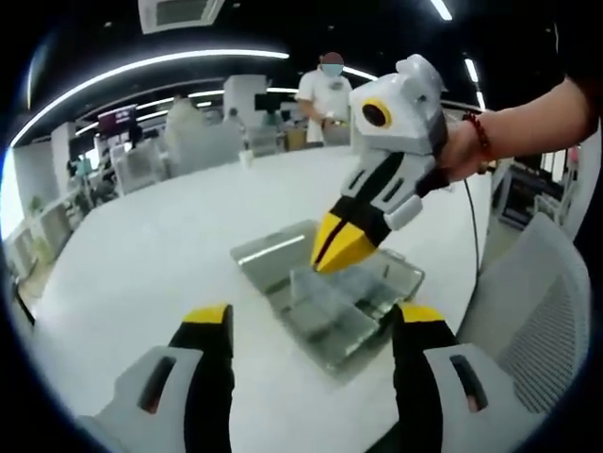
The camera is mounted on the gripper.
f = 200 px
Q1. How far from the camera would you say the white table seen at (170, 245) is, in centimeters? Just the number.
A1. 35.3

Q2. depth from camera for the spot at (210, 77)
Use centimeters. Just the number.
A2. 348.4

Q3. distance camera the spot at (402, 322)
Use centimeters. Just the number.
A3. 8.4

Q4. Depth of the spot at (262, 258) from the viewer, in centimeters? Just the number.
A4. 29.0

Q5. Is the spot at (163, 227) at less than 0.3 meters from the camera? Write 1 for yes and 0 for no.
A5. 0

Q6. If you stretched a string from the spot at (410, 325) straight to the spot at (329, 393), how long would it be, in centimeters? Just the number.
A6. 13.4

